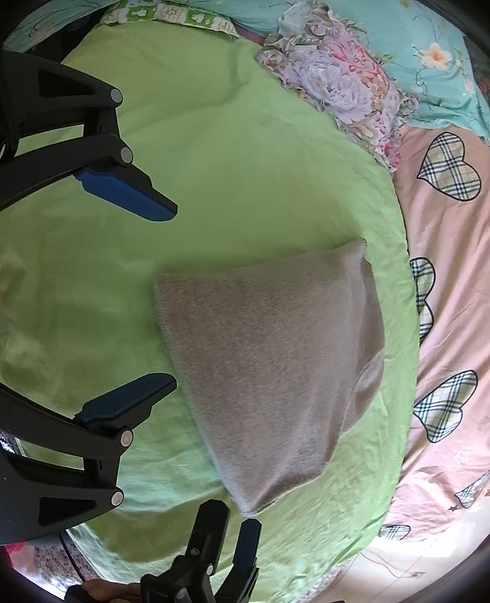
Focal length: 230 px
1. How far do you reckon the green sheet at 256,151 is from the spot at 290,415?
10.6 in.
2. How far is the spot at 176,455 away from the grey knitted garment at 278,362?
4.6 in.
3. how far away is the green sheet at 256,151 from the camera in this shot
9.0 in.
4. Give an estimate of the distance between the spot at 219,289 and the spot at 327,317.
4.0 in.
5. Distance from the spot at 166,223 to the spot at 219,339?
3.7 in.
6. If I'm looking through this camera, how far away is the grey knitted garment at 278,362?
6.2 in.
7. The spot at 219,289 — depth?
5.9 in.
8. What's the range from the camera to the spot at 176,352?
5.6 in.
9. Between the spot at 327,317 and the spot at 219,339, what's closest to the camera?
The spot at 219,339.
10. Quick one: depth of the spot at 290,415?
6.5 in.
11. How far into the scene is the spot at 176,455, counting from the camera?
6.1 in.
